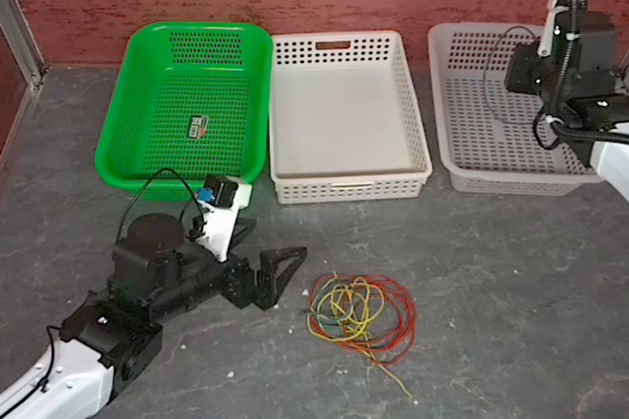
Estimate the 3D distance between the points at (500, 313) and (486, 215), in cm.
17.0
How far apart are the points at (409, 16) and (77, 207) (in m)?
0.69
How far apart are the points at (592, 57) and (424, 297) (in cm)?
44.5
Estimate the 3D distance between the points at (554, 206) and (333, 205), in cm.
37.0
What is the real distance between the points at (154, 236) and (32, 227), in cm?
49.4
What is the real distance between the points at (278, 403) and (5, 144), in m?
0.72
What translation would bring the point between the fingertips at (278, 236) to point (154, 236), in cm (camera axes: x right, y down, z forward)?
-11.7, -2.9, -17.0
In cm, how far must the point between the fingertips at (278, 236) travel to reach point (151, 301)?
21.4
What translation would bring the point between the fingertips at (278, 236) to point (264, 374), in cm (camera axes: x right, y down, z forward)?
-2.2, 20.3, 6.8
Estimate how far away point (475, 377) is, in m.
0.87
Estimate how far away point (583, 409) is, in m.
0.84
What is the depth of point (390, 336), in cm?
89.6
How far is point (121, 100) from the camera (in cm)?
106.4
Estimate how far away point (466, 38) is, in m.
1.20
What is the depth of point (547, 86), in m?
0.74
